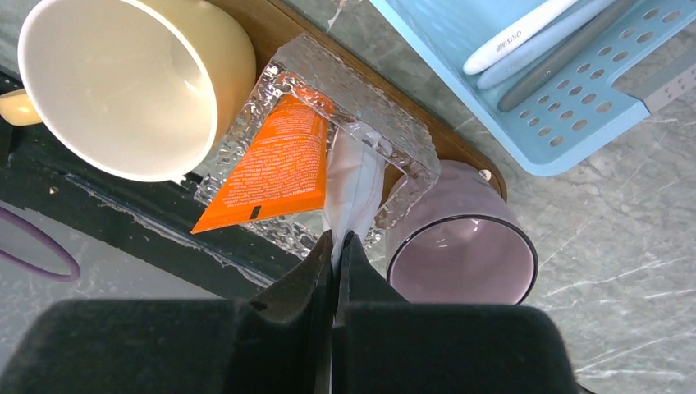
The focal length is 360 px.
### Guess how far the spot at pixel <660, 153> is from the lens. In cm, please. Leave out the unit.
29

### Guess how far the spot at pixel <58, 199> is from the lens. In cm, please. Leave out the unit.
33

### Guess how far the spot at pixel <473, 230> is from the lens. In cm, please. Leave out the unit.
29

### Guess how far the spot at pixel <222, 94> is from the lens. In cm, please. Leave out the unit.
15

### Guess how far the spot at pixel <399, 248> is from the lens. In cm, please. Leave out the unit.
20

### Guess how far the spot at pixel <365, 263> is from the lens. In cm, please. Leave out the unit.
11

